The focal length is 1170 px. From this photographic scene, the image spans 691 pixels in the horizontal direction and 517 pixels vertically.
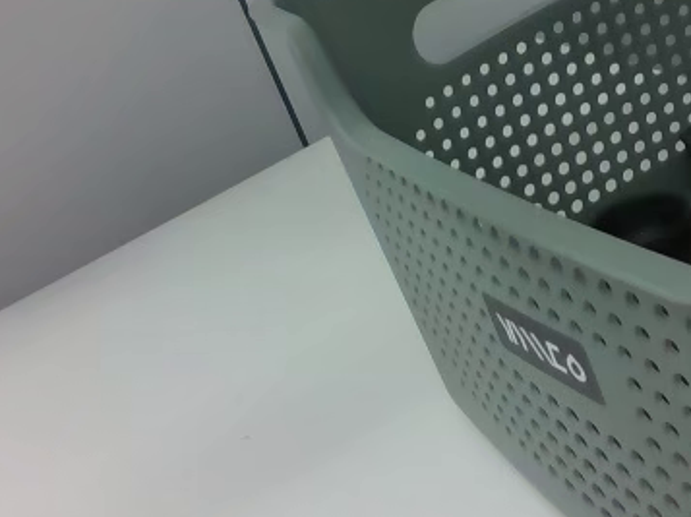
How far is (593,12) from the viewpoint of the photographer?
1.675ft

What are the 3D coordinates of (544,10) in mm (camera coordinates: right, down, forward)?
(86, -108, 502)

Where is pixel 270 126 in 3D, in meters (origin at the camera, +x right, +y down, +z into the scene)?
(-0.064, -0.112, 1.000)

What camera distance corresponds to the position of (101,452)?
1.920 ft

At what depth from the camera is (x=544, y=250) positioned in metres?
0.28

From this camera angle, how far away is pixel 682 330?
258 millimetres

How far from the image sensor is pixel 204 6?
0.95m

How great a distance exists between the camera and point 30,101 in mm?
927

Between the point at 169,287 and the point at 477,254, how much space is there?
1.307 ft

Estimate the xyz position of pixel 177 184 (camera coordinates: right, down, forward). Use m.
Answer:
(-0.140, -0.062, 0.988)

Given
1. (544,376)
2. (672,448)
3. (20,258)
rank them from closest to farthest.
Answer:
(672,448) → (544,376) → (20,258)

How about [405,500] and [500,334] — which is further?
[405,500]

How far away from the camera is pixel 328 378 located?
0.56m

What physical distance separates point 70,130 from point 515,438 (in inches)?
24.45

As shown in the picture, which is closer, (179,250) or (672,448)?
(672,448)

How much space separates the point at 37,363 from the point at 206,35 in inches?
14.13

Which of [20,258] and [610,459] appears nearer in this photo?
[610,459]

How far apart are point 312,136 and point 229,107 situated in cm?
7.8

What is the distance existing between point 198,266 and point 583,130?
0.29 metres

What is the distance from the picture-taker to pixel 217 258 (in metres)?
0.72

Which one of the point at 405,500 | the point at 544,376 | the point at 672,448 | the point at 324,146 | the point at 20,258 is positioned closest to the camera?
the point at 672,448

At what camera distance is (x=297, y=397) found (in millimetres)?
557

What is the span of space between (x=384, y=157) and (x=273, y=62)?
640 mm
